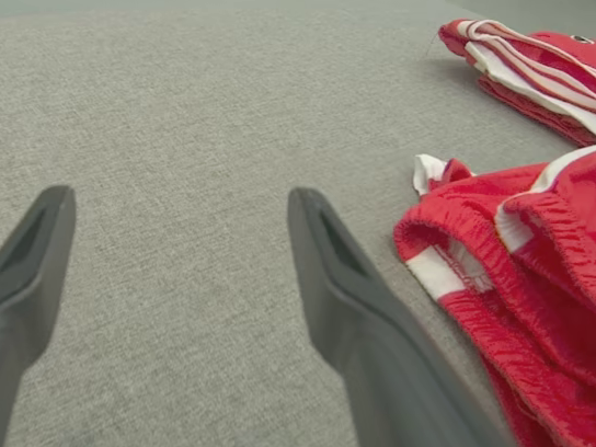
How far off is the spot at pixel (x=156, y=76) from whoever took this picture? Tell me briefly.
Approximately 302 mm.
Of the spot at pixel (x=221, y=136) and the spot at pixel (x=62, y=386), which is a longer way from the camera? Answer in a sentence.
I think the spot at pixel (x=221, y=136).
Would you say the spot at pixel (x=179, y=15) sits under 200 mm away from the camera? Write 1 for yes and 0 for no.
0
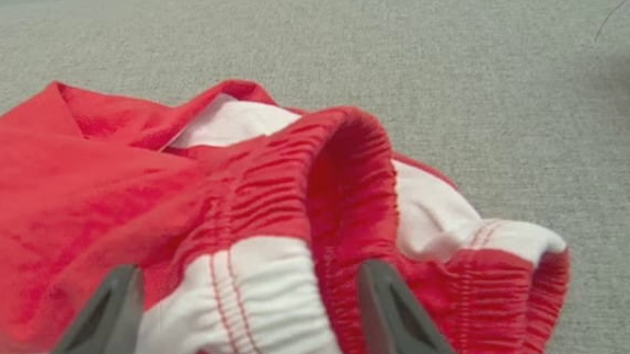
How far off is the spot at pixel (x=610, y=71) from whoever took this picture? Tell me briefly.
Approximately 256 mm.
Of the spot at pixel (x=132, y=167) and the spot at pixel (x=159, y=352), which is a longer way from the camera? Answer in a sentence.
I think the spot at pixel (x=132, y=167).
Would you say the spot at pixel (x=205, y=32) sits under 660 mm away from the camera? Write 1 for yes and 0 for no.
1
